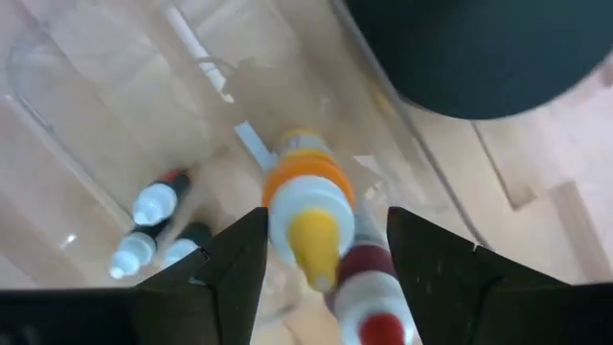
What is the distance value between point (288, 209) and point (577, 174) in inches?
8.33

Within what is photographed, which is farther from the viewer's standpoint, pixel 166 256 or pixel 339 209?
pixel 166 256

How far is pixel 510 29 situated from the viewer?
0.154 m

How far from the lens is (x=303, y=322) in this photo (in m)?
0.225

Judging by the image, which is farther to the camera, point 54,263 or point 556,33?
point 54,263

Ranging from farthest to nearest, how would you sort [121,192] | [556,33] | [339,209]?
[121,192]
[556,33]
[339,209]

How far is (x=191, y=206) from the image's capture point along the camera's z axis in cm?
19.6

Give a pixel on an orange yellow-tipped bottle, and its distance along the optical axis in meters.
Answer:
(308, 213), 0.095 meters

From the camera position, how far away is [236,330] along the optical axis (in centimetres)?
6.9

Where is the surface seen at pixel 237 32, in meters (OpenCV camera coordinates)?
(-0.037, -0.076, 0.169)

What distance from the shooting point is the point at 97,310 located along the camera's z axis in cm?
3.4

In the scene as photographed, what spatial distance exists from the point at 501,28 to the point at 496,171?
0.288ft

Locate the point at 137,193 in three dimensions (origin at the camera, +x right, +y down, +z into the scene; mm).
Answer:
(-103, 12, 192)

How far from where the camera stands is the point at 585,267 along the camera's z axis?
22.3cm

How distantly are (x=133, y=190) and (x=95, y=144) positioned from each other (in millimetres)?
34

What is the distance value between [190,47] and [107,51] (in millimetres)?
45

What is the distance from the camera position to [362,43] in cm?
17.3

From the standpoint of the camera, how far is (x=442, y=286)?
8.1cm
